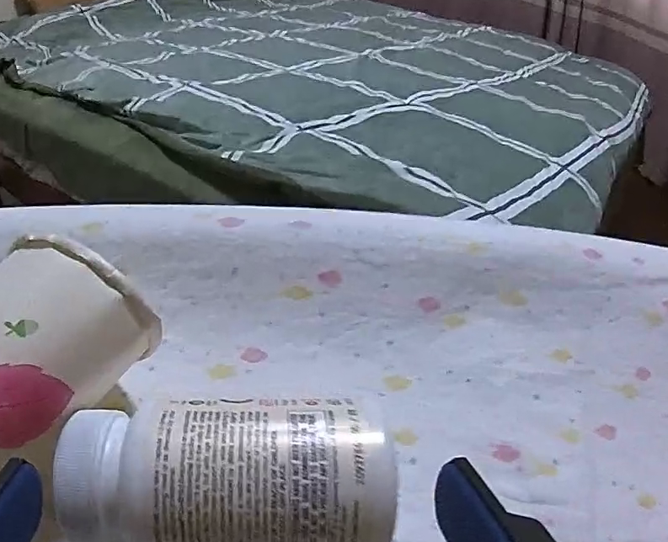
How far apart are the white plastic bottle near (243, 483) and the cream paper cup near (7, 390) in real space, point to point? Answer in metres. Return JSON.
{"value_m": 0.066}
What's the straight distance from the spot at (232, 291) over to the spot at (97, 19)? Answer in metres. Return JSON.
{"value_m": 1.844}
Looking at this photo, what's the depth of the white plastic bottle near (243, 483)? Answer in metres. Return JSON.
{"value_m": 0.108}
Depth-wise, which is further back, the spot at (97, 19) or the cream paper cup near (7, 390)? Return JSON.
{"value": "spot at (97, 19)"}
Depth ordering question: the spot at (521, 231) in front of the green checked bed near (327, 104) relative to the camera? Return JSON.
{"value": true}
